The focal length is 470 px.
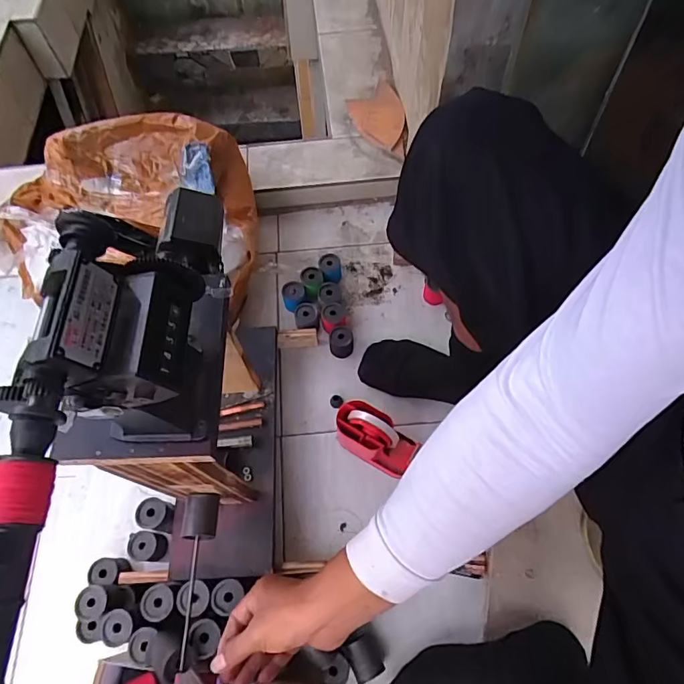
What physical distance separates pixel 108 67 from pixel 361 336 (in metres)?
1.719

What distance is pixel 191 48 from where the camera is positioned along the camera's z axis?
2.073 metres

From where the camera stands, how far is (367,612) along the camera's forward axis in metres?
0.428

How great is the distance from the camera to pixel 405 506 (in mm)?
405

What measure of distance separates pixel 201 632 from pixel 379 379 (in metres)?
0.465

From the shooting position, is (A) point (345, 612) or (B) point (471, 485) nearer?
(B) point (471, 485)

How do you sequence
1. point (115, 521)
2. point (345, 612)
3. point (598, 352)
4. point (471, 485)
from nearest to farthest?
point (598, 352), point (471, 485), point (345, 612), point (115, 521)

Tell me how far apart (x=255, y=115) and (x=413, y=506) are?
2.150 meters

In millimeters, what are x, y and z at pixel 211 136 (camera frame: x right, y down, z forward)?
(-242, -381, 864)

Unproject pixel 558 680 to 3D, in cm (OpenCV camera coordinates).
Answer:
(27.3, 42.7, 58.9)

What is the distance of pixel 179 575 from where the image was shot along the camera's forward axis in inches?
26.47

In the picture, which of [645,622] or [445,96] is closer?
[645,622]

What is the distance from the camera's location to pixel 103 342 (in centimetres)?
30.5

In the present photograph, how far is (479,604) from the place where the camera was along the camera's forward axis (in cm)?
69.5

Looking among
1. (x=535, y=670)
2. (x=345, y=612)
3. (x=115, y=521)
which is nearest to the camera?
(x=345, y=612)

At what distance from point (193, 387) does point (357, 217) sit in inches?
27.59

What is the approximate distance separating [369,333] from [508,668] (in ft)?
1.817

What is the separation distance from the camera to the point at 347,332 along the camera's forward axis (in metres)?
0.858

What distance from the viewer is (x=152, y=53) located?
2.024m

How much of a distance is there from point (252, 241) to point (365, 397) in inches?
13.86

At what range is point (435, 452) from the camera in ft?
1.325

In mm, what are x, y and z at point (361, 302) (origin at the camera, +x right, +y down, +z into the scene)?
(38, -80, 941)
